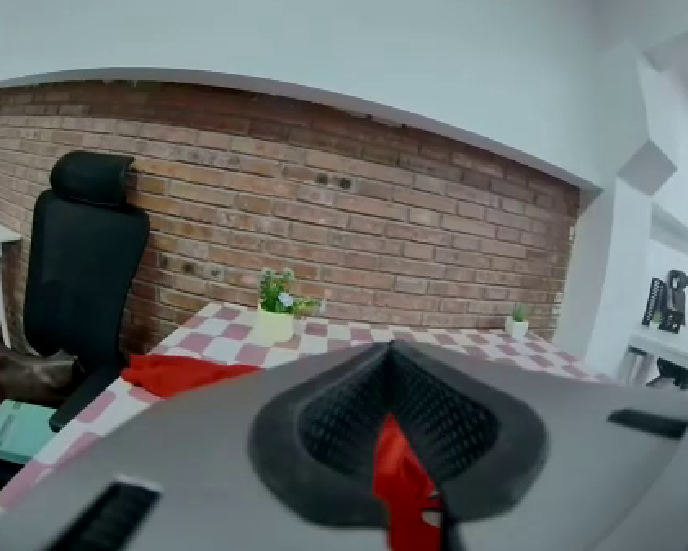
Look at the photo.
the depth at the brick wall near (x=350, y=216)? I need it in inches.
Around 30.0 inches.
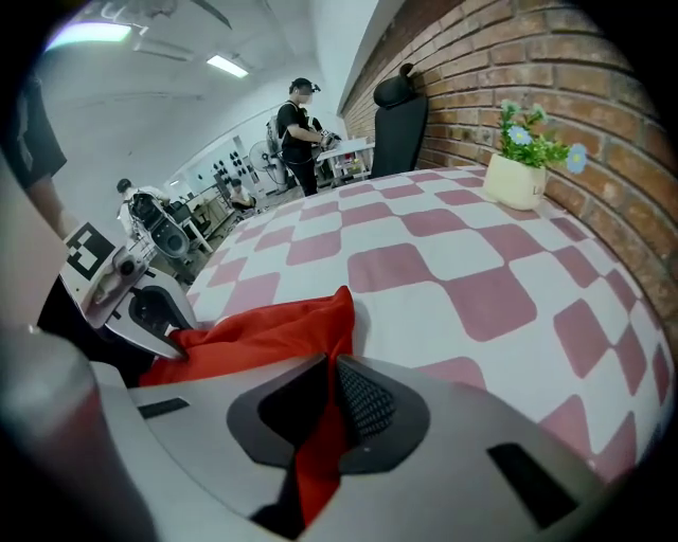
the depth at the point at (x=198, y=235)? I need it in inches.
Around 92.8 inches.
